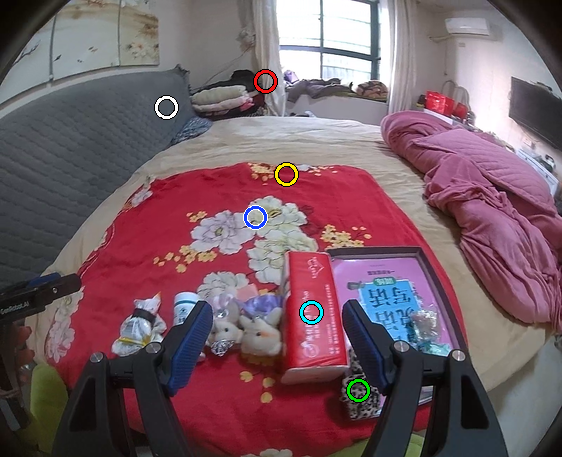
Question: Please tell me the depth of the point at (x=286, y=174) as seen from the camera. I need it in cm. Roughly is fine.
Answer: 68 centimetres

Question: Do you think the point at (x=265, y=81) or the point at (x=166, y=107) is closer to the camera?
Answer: The point at (x=166, y=107)

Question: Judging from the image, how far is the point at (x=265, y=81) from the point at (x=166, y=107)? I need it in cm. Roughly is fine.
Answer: 138 centimetres

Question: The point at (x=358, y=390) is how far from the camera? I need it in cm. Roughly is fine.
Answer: 19 centimetres

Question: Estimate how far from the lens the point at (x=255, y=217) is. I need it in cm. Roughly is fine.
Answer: 53 centimetres

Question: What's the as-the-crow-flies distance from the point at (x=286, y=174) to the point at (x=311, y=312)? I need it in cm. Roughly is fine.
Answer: 53 centimetres

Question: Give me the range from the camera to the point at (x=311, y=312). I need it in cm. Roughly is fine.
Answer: 25 centimetres

